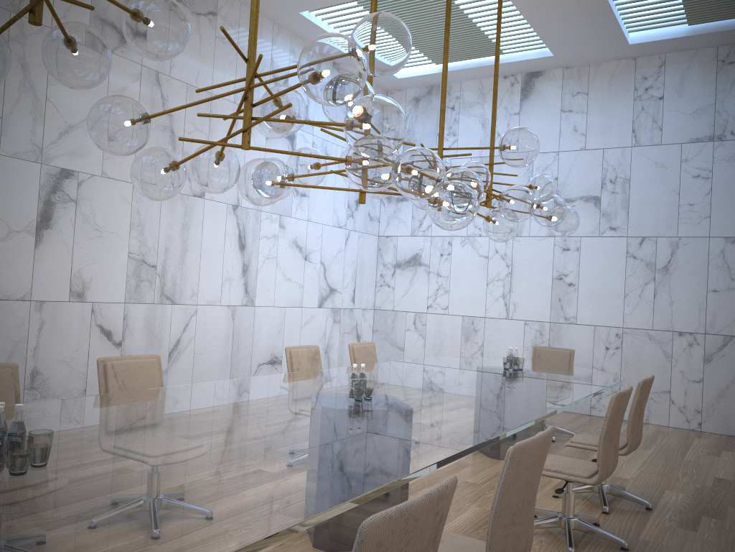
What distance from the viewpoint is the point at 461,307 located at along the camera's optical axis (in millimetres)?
10004

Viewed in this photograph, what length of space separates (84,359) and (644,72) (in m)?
7.93

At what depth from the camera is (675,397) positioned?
8.34 m

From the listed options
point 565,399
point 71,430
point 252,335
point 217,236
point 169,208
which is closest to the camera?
point 71,430

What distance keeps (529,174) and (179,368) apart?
5734mm

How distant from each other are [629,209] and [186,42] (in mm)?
7425

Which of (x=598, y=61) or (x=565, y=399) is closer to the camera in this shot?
(x=565, y=399)

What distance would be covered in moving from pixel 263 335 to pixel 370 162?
5701mm

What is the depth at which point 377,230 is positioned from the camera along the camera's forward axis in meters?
10.8

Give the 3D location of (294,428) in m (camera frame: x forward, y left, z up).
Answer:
(3.01, 0.35, -0.72)

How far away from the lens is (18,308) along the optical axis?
18.6ft

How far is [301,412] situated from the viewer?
135 inches

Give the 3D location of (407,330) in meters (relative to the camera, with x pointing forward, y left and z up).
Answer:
(10.49, -0.66, -0.90)

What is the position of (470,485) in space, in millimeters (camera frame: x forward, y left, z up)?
(5153, -834, -1694)

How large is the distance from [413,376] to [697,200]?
5320 mm

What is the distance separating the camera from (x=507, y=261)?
31.7 ft

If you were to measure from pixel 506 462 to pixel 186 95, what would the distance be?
243 inches

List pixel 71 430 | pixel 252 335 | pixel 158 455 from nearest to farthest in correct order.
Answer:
pixel 158 455, pixel 71 430, pixel 252 335

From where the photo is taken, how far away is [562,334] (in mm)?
9160

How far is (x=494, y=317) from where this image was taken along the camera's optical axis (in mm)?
9712

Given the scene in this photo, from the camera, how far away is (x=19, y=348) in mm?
5694

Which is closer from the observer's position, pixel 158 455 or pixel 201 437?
pixel 158 455

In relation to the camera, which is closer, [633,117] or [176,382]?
[176,382]
